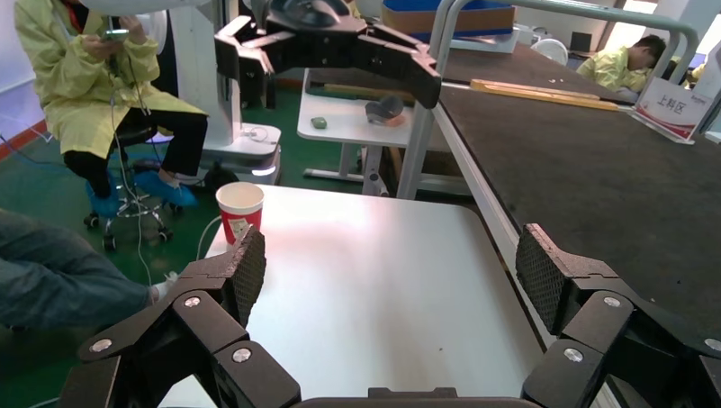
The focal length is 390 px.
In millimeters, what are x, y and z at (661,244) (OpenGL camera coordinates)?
(392, -53, -503)

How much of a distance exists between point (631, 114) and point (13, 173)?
2852 mm

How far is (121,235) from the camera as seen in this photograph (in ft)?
5.995

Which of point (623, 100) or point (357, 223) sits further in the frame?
point (623, 100)

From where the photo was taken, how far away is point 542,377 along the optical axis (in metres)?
0.074

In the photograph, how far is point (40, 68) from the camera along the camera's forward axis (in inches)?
54.90

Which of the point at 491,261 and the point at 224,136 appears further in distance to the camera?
the point at 224,136

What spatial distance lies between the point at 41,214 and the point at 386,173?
5.492 ft

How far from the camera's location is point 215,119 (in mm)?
2035

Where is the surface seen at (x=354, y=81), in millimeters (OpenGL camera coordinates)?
(-26, 504, -1626)

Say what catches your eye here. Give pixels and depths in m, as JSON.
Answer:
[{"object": "red paper cup", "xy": [241, 209], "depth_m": 0.658}]

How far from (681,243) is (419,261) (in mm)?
405

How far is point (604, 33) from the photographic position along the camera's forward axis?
4.158 m

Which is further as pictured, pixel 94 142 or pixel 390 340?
pixel 94 142

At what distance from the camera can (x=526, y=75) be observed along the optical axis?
1.278m

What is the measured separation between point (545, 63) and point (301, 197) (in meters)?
1.161

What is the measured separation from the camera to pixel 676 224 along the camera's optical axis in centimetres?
55.1

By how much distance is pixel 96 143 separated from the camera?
1.417 metres
